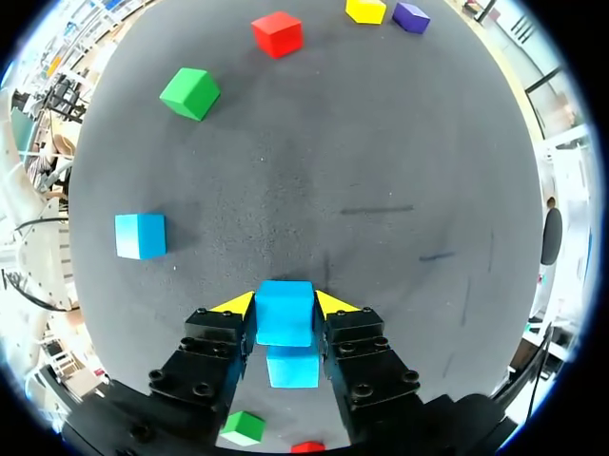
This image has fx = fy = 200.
Pixel (322, 179) and the blue cube seen at (284, 322) are 8.7 cm apart.
Taking depth into account, pixel (381, 321) and pixel (411, 345) are 9.8 cm apart.
The blue cube seen at (284, 322) appears at a camera distance of 8.9 cm.
Seen from the camera, pixel (381, 321) lies at a depth of 6.9 cm.
From the look of it, pixel (314, 74) is 12.4 cm from the camera.
A straight line from pixel (166, 340) to pixel (284, 177) would be 17.4 cm long.
